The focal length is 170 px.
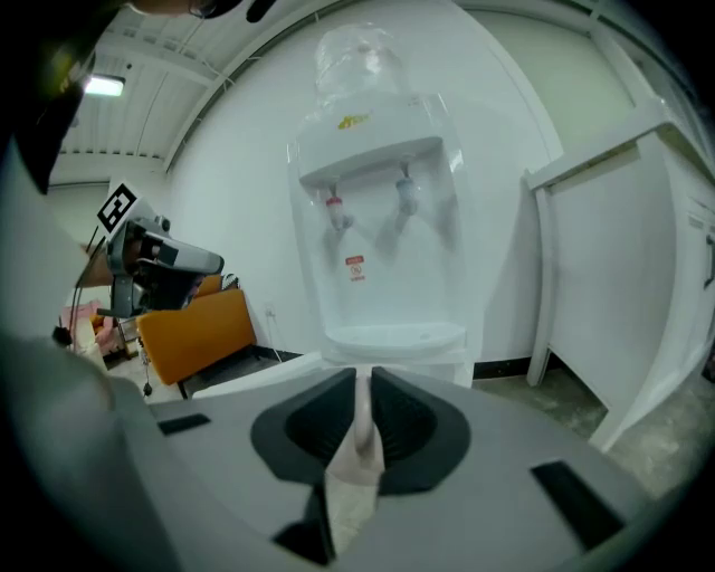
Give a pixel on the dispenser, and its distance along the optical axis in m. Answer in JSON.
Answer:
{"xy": [379, 225], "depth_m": 0.273}

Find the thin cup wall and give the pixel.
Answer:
[360, 448]

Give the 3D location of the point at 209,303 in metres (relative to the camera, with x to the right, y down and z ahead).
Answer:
(-0.925, 0.109, 0.811)

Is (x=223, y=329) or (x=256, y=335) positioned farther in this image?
(x=256, y=335)

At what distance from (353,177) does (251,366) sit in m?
1.344

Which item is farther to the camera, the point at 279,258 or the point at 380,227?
the point at 279,258

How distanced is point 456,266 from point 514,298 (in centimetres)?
50.8

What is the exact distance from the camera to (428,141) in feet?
0.636

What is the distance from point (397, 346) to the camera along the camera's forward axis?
23.8 cm

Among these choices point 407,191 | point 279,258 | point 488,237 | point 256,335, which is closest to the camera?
point 407,191

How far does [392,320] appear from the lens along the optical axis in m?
0.293

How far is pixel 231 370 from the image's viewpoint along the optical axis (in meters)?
0.982

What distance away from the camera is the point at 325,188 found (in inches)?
11.08

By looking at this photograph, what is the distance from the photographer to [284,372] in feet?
0.963

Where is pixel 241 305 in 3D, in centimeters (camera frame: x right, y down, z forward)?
(-83.9, 14.1, 102.3)

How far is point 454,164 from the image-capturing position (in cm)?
19.3

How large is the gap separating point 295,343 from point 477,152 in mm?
1267

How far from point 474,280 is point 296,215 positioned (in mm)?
316

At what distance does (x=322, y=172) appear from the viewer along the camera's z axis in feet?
0.837
